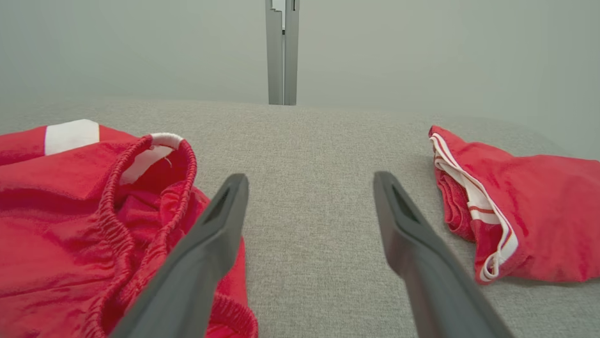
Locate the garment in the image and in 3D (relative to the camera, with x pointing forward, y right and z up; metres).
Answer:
(30, 228), at (0.194, -0.172, -0.038)

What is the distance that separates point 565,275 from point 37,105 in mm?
632

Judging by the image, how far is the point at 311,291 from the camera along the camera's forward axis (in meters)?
0.221

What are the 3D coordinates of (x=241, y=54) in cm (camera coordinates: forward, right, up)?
(70.4, -13.5, 26.1)

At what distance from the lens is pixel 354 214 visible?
0.280 m

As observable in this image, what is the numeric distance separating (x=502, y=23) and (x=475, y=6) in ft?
0.233

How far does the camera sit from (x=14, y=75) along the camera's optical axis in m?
0.724

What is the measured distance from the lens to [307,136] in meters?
0.388

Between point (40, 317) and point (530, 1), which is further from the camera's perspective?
point (530, 1)

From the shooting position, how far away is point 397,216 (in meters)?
0.089

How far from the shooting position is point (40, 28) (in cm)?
66.5

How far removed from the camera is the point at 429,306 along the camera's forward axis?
2.69 inches

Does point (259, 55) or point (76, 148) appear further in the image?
point (259, 55)

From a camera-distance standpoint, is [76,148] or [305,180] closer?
[76,148]

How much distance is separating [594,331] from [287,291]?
0.212 m

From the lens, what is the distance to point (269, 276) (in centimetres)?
22.8

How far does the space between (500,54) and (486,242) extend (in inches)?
22.85

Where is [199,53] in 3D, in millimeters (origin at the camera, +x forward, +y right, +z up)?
(703, -230, 264)
